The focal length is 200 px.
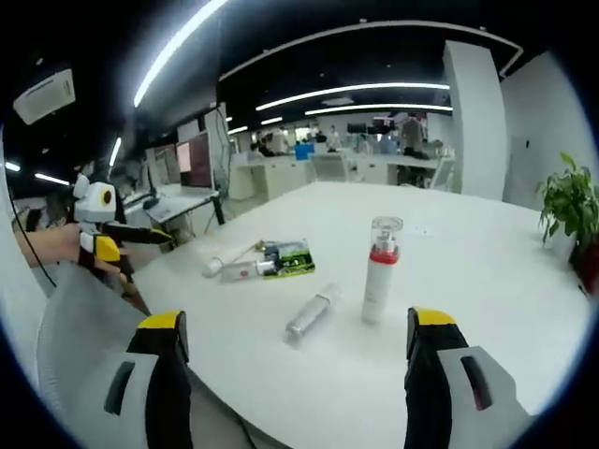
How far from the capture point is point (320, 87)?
13.477ft

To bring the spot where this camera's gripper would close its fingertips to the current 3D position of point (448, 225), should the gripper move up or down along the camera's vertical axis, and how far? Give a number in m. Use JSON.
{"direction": "up", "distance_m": 0.053}

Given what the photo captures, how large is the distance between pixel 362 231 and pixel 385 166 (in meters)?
1.95

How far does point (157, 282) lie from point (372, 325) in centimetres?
52.1

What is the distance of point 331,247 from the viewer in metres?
0.51

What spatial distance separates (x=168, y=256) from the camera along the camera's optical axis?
559 millimetres

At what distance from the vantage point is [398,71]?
2.87 meters

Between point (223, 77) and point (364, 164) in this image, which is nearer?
point (364, 164)

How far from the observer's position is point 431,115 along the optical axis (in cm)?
394.6

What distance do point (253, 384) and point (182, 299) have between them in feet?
0.87

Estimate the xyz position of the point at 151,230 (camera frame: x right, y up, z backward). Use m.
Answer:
(-0.265, -0.010, -0.291)

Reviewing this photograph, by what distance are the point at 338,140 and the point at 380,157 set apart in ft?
9.89

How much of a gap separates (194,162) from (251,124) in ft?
17.07

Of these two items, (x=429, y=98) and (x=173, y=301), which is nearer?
(x=173, y=301)

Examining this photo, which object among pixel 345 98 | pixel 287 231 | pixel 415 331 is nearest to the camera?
pixel 415 331

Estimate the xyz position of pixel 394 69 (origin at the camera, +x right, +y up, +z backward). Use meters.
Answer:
(2.063, 3.287, -2.823)

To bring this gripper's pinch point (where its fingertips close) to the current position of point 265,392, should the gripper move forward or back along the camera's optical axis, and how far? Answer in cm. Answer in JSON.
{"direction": "forward", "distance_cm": 5.8}

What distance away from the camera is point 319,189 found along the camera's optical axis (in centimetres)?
112.4

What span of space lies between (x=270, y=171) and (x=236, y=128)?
115.28 inches

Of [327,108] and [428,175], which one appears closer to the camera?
[428,175]

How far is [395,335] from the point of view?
24.1 cm

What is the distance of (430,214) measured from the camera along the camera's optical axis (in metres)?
0.62

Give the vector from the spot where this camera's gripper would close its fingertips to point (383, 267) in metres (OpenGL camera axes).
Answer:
(0.098, 0.001, -0.102)

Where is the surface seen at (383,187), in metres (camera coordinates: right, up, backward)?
(0.486, 0.212, -1.026)

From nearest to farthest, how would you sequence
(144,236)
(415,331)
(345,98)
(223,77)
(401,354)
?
(415,331) < (401,354) < (144,236) < (223,77) < (345,98)

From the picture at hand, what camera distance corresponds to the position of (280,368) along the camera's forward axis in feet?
0.73

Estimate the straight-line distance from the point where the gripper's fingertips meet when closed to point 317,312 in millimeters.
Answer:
180
